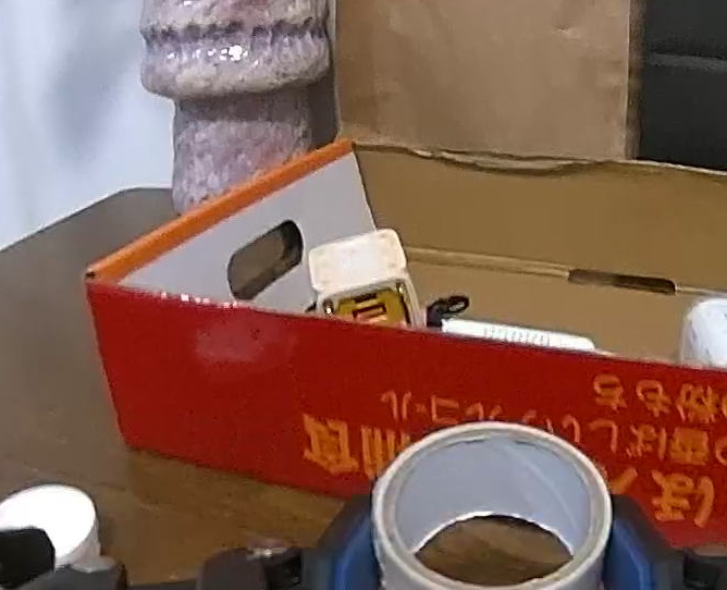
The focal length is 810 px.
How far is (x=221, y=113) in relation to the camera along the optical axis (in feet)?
1.768

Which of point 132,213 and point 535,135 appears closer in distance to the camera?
point 535,135

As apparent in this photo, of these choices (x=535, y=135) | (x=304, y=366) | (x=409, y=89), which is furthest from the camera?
(x=409, y=89)

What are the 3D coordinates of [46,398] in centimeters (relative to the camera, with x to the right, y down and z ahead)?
(-15.0, 4.7, 35.6)

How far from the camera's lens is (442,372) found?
23.3 cm

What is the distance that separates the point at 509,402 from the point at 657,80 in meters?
0.269

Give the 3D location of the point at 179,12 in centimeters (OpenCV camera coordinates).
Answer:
(-12.5, -18.4, 50.1)

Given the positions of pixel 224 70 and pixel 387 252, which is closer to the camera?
pixel 387 252

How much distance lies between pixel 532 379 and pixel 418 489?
85 mm

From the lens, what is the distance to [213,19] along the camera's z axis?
0.496m

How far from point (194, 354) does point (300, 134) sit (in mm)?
329

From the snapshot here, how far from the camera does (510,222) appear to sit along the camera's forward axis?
0.452m

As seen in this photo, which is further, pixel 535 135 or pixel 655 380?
pixel 535 135

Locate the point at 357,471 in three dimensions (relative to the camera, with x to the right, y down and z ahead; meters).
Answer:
(-0.003, 0.058, 0.265)

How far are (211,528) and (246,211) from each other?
6.39 inches

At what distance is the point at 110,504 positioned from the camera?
28.0 cm

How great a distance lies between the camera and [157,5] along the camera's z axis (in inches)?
20.09

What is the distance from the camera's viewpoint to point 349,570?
0.362ft

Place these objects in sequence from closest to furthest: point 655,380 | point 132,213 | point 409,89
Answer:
point 655,380, point 409,89, point 132,213

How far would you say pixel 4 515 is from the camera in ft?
0.809

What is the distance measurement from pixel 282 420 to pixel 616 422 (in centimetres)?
11.1

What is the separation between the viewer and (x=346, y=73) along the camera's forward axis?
560mm

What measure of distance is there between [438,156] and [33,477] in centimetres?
27.7
